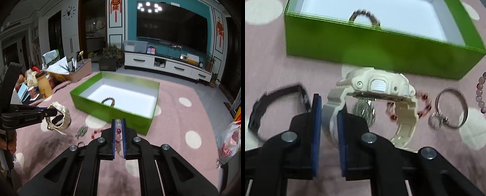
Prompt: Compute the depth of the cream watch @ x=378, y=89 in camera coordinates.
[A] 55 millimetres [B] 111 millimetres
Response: [B] 111 millimetres

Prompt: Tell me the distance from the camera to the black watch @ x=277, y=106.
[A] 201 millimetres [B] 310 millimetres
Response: [A] 201 millimetres

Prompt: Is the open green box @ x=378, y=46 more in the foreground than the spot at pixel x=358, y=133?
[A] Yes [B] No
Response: [B] No

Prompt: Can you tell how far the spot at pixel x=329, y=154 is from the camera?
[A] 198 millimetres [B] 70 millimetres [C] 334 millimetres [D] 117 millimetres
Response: [A] 198 millimetres

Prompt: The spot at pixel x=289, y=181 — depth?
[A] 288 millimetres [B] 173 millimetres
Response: [B] 173 millimetres

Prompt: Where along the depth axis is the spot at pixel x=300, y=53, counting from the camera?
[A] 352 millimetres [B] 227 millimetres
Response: [B] 227 millimetres

